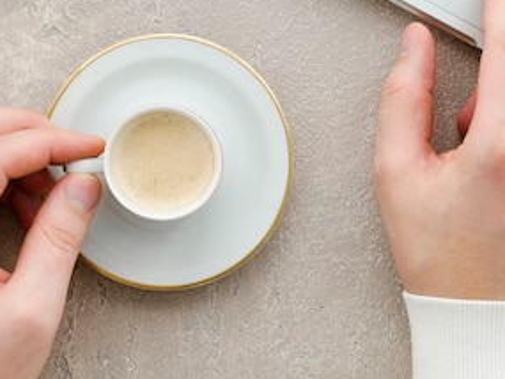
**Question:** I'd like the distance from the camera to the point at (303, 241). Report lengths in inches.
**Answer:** 27.9

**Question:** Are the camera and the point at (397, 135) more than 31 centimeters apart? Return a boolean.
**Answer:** True

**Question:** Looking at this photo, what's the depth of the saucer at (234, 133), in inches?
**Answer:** 27.5

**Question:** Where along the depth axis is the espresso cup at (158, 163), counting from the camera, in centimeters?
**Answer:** 68.2

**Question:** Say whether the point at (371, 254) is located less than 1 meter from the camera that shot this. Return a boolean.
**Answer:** True

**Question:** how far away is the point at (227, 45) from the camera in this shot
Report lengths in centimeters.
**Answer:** 71.5

